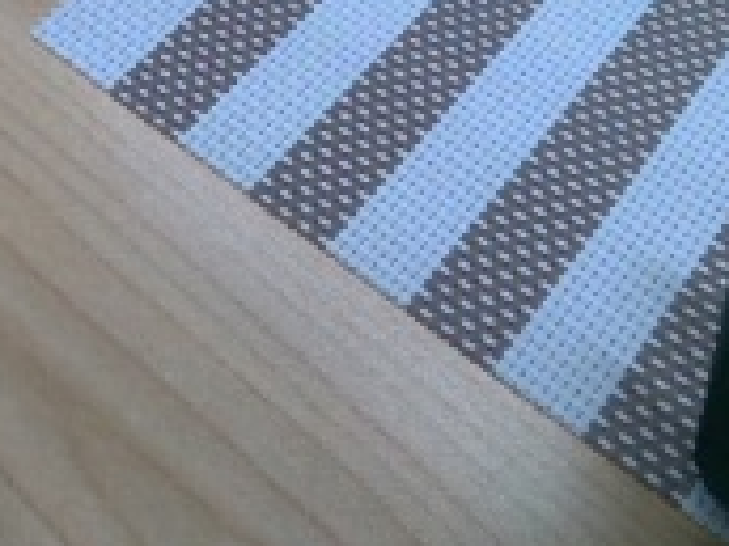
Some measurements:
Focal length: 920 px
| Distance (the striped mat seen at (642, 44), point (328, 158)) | 4.7 centimeters |
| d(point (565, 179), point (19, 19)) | 7.2 centimeters |
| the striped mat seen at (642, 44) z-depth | 13.0 centimeters |
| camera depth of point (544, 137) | 12.0 centimeters |
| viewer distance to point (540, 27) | 12.8 centimeters |
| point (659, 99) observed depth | 12.6 centimeters |
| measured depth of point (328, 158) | 11.3 centimeters |
